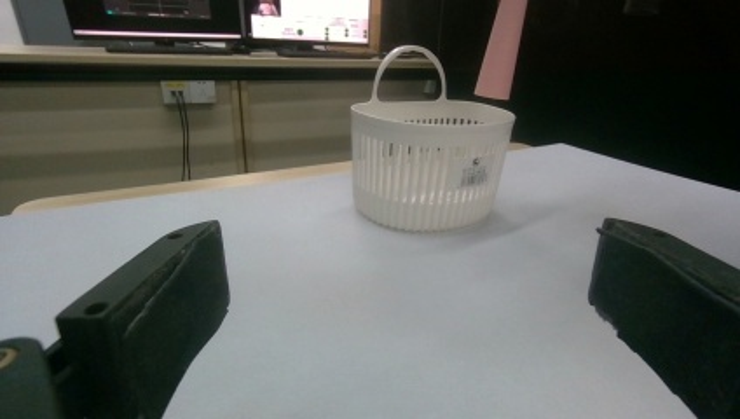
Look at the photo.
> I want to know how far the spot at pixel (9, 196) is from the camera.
Depth: 117.4 centimetres.
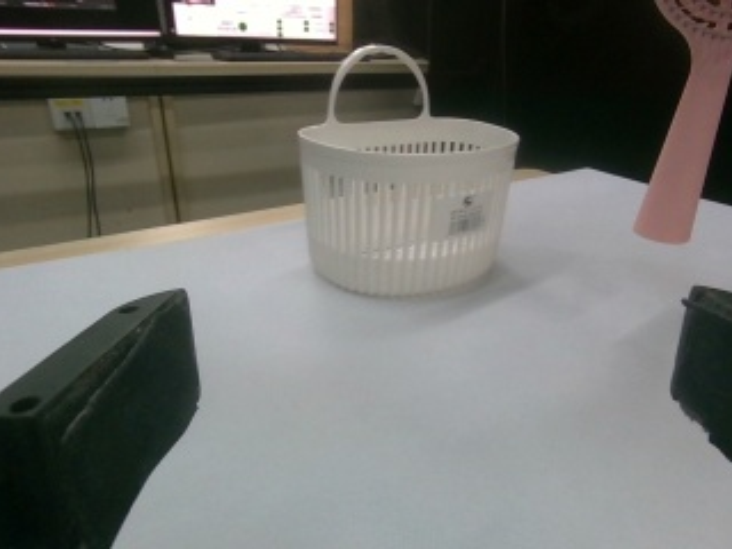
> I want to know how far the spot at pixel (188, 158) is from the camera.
Depth: 146.0 centimetres.
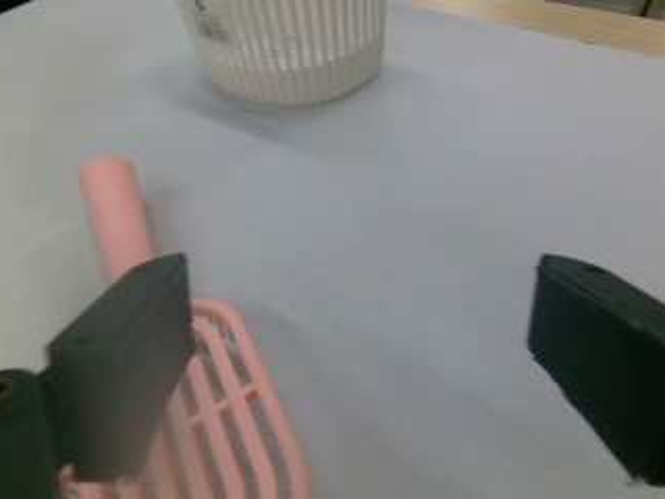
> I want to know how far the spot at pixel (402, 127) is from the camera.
Depth: 28.4 centimetres.
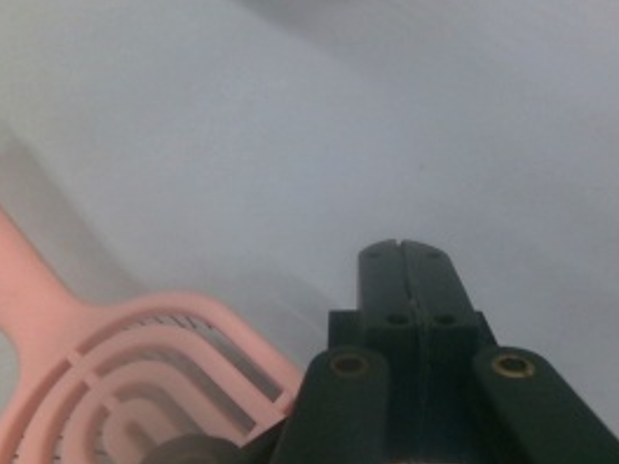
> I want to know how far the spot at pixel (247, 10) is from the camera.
Depth: 21.9 centimetres.
